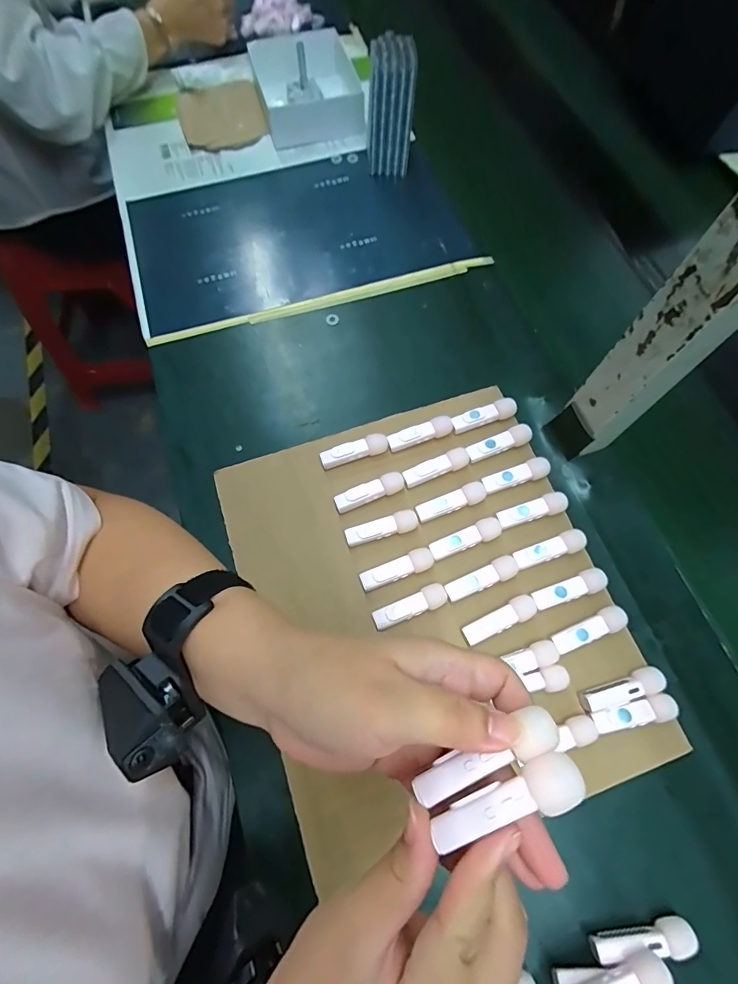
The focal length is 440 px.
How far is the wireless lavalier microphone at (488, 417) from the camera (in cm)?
43.5
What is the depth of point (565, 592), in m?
0.365
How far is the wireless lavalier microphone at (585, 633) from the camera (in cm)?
36.2
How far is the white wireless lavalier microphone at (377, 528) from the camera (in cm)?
39.1
